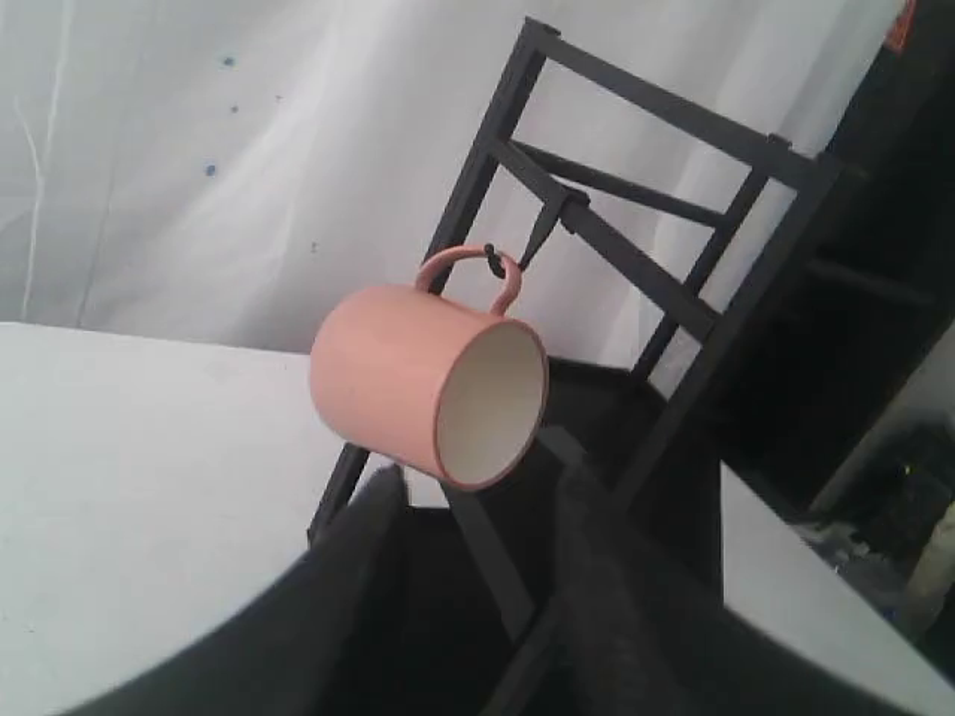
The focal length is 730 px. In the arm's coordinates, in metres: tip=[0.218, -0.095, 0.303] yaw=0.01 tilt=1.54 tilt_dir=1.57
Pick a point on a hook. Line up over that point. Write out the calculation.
Hook: at (494, 255)
Spot straight below the gripper: below the picture
Offset right in the picture ≈ 0.016 m
Offset up in the picture ≈ 0.238 m
Picture right, in the arm's axes = (cos(yaw), sin(yaw)) = (cos(0.01), sin(0.01)) = (1.000, 0.010)
Picture up, in the arm's axes = (-sin(yaw), cos(yaw)) = (-0.010, 1.000)
Move = offset right * picture right + offset up * picture up = 0.016 * (1.000, 0.010) + 0.238 * (-0.010, 1.000) = (0.014, 0.238) m
Target = tip + move = (0.218, -0.095) + (0.014, 0.238) = (0.232, 0.143) m
Distance to move = sqrt(0.014^2 + 0.238^2) = 0.238 m
Lined up before the move (within 0.02 m)? 0.238 >= 0.02, so no
